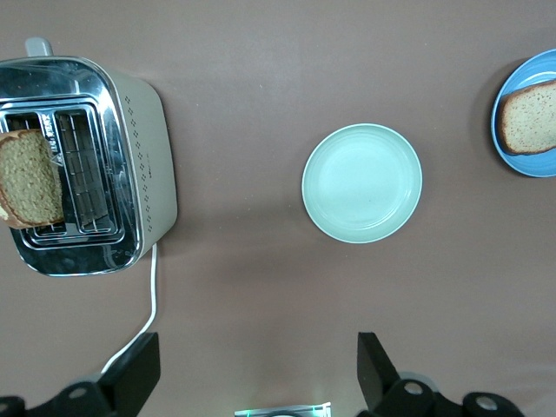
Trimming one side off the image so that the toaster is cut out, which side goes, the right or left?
left
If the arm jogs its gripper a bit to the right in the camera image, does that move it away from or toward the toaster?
away from
